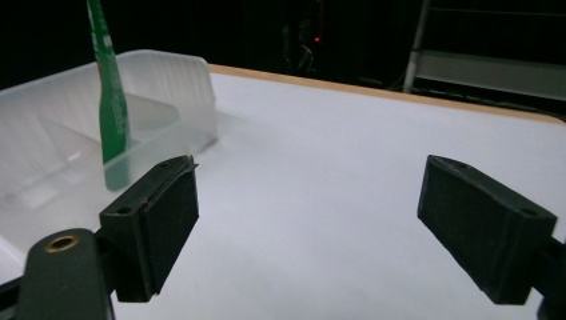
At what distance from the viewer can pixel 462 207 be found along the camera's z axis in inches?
3.11

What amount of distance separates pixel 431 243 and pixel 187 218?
197 mm

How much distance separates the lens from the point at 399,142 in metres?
0.327

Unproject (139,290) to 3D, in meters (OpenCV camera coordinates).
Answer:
(-0.034, 0.031, 0.068)

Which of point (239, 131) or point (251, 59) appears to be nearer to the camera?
point (239, 131)

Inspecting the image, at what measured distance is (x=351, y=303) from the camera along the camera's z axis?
0.186m

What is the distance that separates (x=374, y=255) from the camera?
0.214 metres

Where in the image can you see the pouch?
(111,100)

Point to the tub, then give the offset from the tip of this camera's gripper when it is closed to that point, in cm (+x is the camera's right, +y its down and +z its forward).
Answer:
(59, 152), offset (-25.6, -1.4, 20.6)

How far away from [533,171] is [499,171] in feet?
0.098

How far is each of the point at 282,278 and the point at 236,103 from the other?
0.294 metres

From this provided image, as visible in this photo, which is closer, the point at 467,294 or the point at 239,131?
the point at 467,294

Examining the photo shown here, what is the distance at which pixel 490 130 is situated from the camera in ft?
1.104

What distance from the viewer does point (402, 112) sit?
0.382 metres

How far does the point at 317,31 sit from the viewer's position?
6.535 ft

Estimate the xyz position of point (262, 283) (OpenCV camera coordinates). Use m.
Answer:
(-0.014, 0.086, 0.201)

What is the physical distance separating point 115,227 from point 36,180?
332 mm

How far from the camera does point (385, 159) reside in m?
0.303

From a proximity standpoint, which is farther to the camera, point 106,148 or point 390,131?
point 390,131
